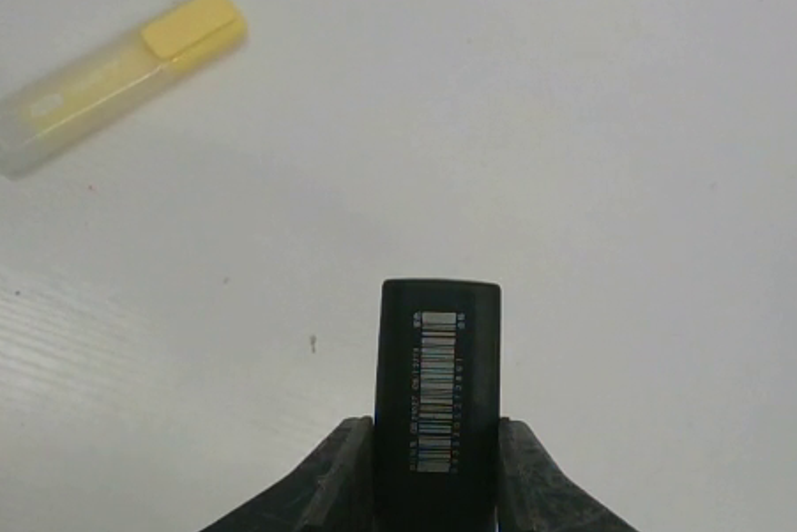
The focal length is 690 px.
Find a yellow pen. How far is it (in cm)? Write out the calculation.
Position in the image: (106, 80)
Opposite edges: (89, 54), (123, 114)
Span in the image = sqrt((123 - 89)**2 + (114 - 54)**2) = 69 px
Actual span ~ 2.8 cm
Distance = focal length * actual span / span in the image = 690 * 2.8 / 69 = 28.0 cm
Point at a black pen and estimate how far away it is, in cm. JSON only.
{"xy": [439, 375], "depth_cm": 13.9}
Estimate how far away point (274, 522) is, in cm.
9.0
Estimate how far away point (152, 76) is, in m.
0.275
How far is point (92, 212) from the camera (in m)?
0.272
